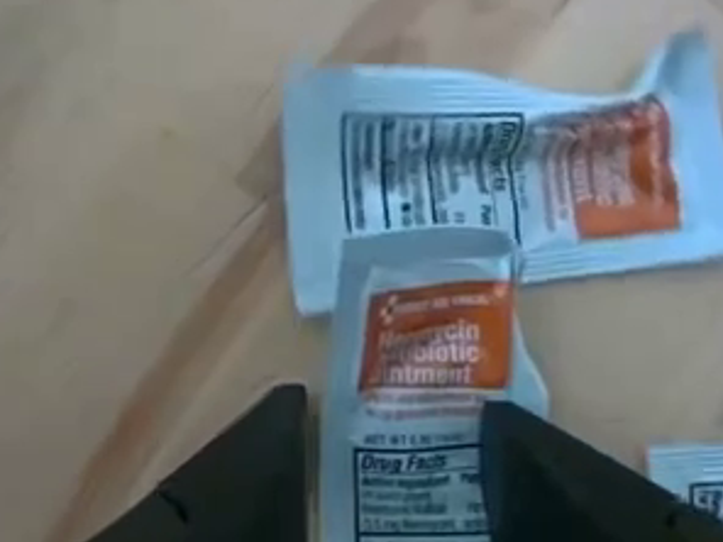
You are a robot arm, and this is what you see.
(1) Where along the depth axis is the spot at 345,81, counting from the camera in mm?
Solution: Relative to the camera, the spot at 345,81 sits at a depth of 105 mm.
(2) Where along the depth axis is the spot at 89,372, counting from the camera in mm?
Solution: Relative to the camera, the spot at 89,372 sits at a depth of 102 mm.
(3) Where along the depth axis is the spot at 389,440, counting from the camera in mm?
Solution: Relative to the camera, the spot at 389,440 sits at a depth of 104 mm.
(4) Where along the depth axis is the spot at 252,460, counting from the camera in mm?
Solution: Relative to the camera, the spot at 252,460 sits at a depth of 83 mm.
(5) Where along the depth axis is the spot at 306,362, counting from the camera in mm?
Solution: Relative to the camera, the spot at 306,362 sits at a depth of 105 mm.
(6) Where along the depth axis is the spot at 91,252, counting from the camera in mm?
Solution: Relative to the camera, the spot at 91,252 sits at a depth of 103 mm.
